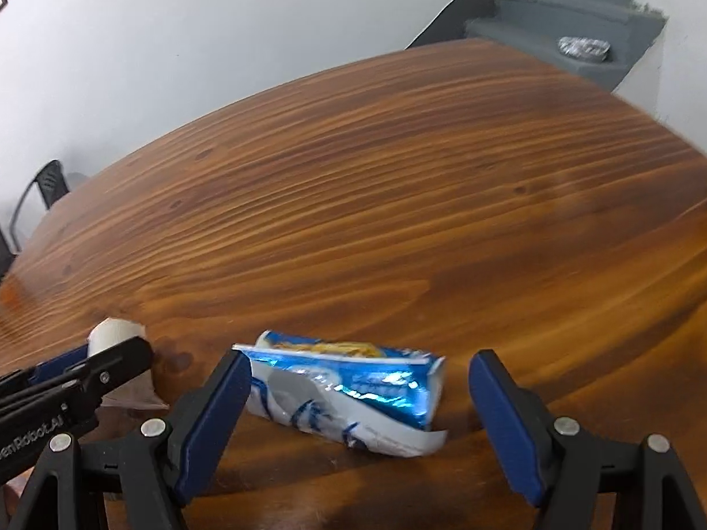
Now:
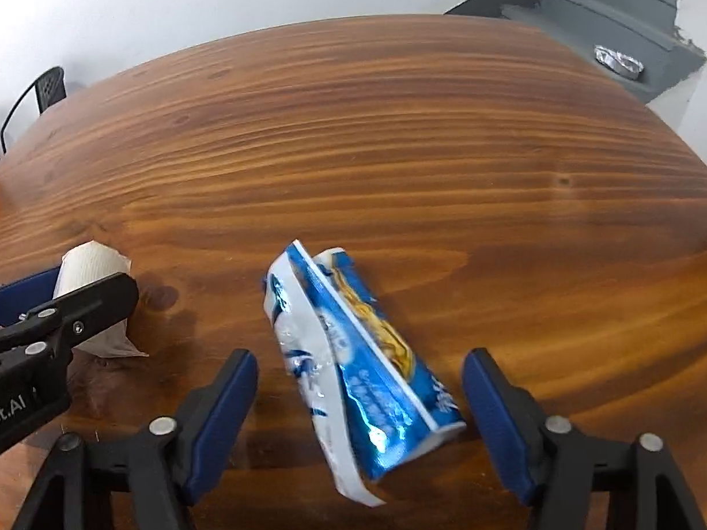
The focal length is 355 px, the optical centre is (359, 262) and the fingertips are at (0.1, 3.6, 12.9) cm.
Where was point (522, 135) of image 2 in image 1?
[479, 155]
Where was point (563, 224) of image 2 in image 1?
[523, 232]
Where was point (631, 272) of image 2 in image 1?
[596, 259]
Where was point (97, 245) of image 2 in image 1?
[116, 320]
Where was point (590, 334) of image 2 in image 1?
[557, 327]
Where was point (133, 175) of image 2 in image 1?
[142, 261]
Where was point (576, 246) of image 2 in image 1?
[537, 249]
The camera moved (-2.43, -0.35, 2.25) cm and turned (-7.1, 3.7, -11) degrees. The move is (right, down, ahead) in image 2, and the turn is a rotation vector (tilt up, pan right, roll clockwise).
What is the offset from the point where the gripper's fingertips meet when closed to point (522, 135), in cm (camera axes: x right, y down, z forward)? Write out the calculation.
In image 1: (479, 155)
Lens distortion: too large to triangulate
Depth by eye ≈ 21.8 cm
Right of the camera ≈ 11.4 cm
Down from the camera ≈ -8.9 cm
Offset = (right, down, depth) − fingertips = (11.4, -8.9, 21.8) − (0.1, 3.6, 12.9) = (11.3, -12.5, 8.9) cm
Is that point where the fingertips would close? no
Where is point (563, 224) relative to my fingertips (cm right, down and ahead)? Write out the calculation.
In image 1: (523, 232)
Lens distortion: too large to triangulate
Depth by eye ≈ 16.4 cm
Right of the camera ≈ 10.7 cm
Down from the camera ≈ -2.0 cm
Offset = (right, down, depth) − fingertips = (10.7, -2.0, 16.4) − (0.1, 3.6, 12.9) = (10.6, -5.6, 3.5) cm
Is that point where the fingertips would close? no
